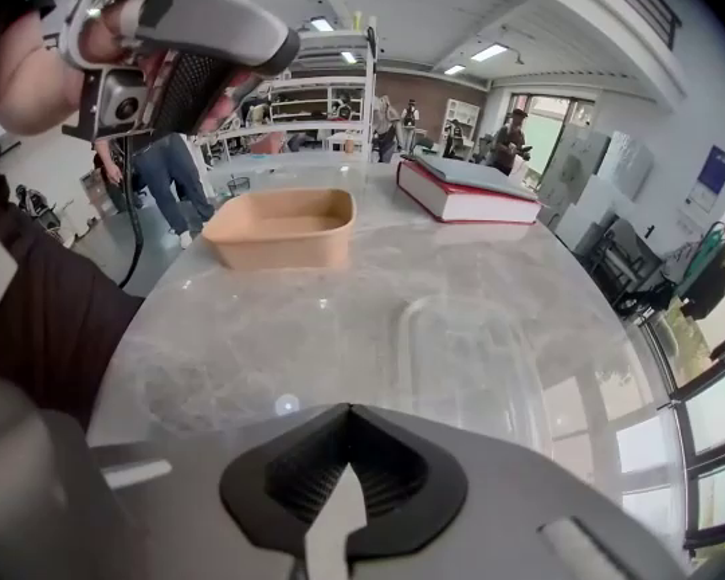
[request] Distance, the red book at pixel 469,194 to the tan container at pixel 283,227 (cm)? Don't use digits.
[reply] Twenty-eight centimetres
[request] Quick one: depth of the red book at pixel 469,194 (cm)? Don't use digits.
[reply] Twenty-eight centimetres
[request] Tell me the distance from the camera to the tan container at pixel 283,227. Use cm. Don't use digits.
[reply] Twenty-six centimetres
